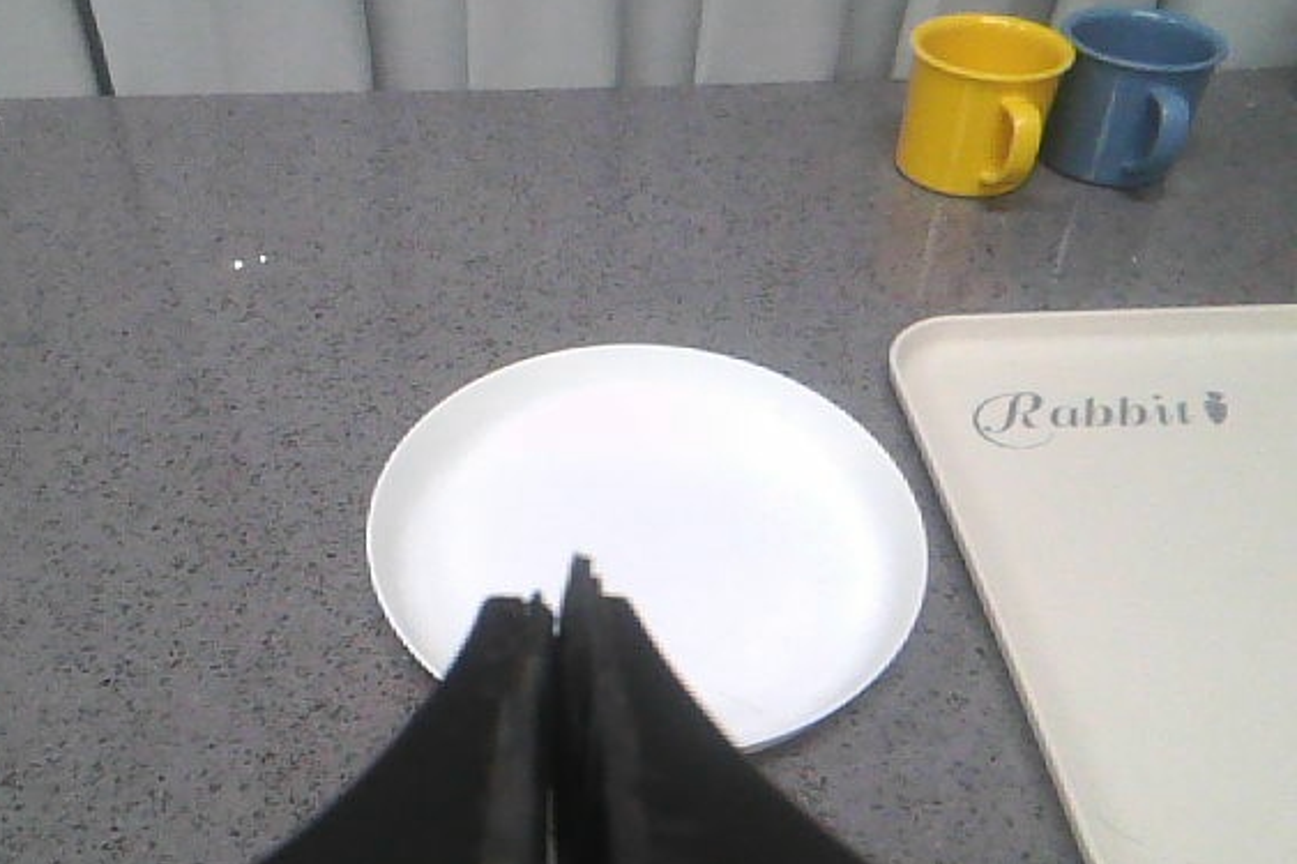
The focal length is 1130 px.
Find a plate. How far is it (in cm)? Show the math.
Position in the image: (726, 498)
Endpoints: (384, 468), (921, 596)
Apparent size = √((921 - 384)² + (596 - 468)²) = 552 px
Actual size ≈ 18.5 cm
Distance from the camera = focal length · actual size / apparent size = 1130 · 18.5 / 552 = 37.9 cm
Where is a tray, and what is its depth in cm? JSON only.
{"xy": [1109, 452], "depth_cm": 42.4}
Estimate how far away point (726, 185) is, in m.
0.589
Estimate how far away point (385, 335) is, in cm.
49.3
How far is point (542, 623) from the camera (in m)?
0.114
